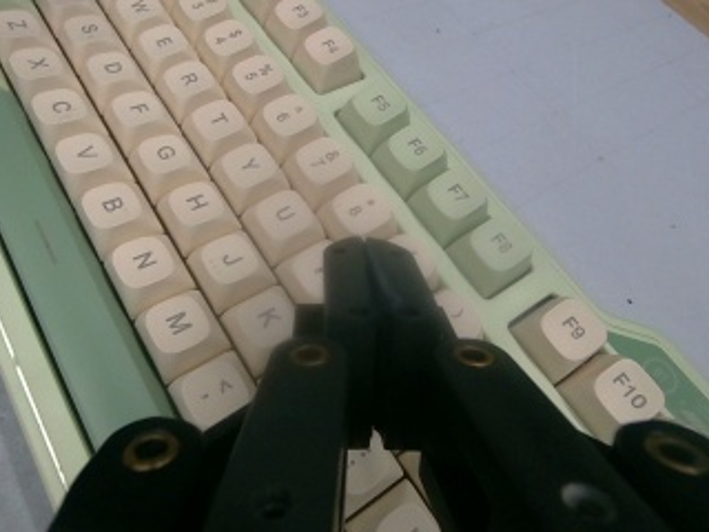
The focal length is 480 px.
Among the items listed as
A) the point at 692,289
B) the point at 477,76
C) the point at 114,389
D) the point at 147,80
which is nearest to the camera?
the point at 114,389

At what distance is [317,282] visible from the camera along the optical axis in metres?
0.122

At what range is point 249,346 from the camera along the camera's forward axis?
113 millimetres

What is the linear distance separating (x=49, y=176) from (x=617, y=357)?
0.156m

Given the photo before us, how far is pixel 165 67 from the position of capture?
14.9 cm

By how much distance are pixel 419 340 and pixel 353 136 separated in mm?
92

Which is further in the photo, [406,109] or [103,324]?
[406,109]

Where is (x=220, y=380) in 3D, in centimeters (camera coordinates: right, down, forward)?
(-3.0, 2.6, 10.7)

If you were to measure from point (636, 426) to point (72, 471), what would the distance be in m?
0.105

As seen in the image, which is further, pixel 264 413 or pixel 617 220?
pixel 617 220

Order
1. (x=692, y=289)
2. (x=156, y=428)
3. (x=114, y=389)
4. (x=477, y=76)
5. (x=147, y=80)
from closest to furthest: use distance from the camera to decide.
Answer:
(x=156, y=428) → (x=114, y=389) → (x=147, y=80) → (x=692, y=289) → (x=477, y=76)

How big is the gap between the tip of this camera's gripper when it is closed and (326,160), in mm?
46

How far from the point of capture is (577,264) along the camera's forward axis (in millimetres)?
190

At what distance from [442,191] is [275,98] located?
59 millimetres

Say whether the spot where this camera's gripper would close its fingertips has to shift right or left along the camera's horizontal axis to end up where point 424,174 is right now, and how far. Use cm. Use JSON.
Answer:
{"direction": "right", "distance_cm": 1.8}

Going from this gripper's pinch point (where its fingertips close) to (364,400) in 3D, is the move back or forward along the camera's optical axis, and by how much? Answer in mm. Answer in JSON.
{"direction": "back", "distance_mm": 32}

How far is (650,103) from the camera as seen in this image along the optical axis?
0.255m

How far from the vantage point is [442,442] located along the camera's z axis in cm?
7.2

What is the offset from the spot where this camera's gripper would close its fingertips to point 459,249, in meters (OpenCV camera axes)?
(0.027, -0.011, 0.024)

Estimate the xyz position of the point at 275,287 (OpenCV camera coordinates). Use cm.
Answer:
(-2.0, 0.5, 12.3)

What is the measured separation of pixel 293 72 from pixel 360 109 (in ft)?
0.102

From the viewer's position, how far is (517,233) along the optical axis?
13.6cm

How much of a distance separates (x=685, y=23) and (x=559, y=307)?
280 millimetres

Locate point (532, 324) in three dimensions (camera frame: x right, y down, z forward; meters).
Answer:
(0.046, 0.015, 0.128)

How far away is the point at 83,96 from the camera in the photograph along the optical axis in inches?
5.43

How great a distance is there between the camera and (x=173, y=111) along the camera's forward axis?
144mm
